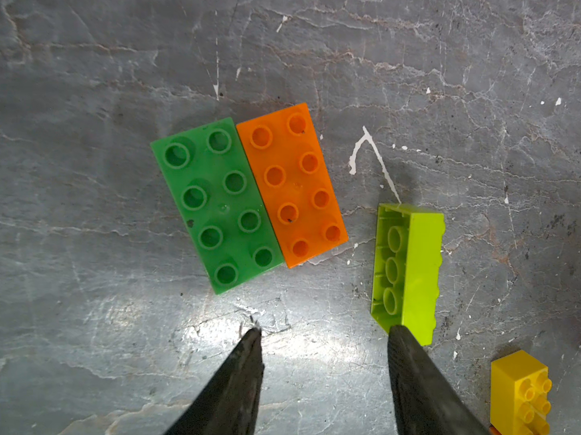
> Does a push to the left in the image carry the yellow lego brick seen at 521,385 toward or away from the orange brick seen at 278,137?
toward
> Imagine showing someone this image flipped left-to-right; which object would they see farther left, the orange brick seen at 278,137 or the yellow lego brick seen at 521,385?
the yellow lego brick
